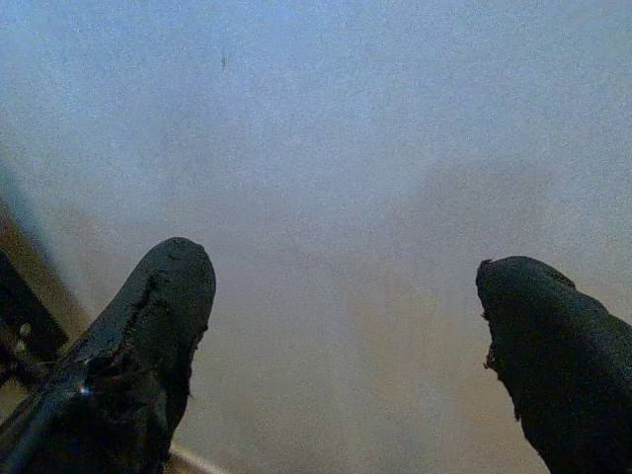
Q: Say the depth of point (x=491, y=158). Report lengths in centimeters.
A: 17.9cm or so.
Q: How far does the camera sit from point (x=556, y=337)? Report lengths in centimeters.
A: Approximately 7.3cm.
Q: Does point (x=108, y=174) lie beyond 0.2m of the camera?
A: yes
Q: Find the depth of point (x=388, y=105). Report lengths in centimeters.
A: Roughly 18.6cm.
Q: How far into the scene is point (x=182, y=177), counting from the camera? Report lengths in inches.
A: 11.0in, roughly.
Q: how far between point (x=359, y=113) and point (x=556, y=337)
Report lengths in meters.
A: I get 0.146m.
